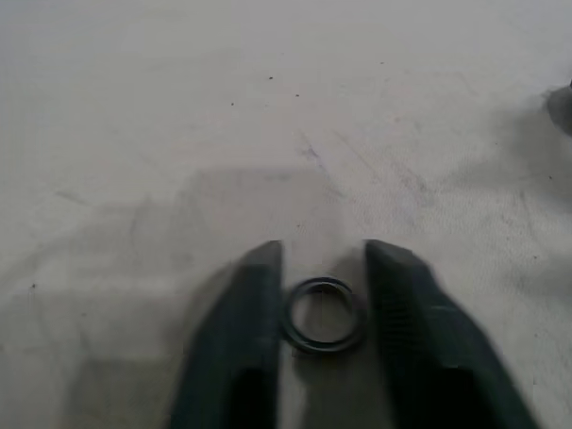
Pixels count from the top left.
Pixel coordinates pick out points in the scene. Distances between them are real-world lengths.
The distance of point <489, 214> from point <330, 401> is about 0.07 metres.
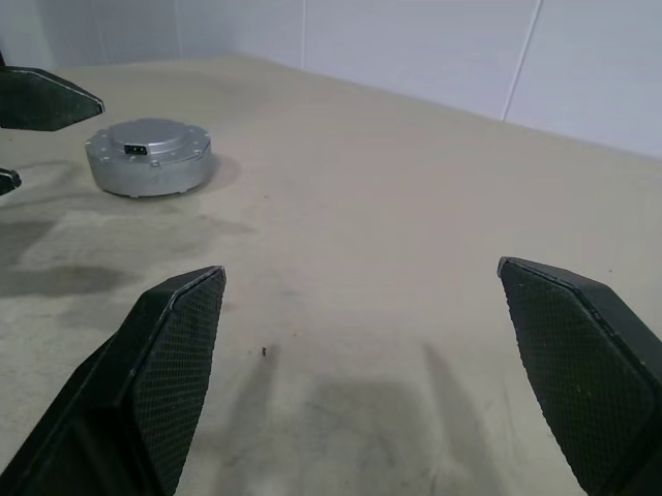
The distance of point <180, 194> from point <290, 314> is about 0.16 metres.
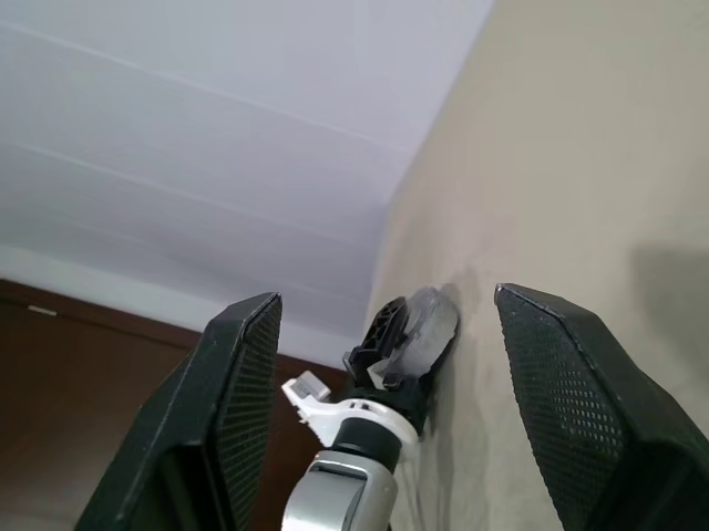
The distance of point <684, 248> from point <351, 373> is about 0.26 metres.
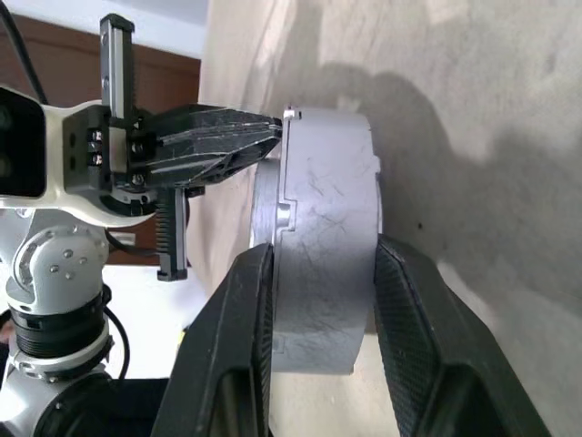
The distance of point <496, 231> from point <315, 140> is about 0.05 metres.
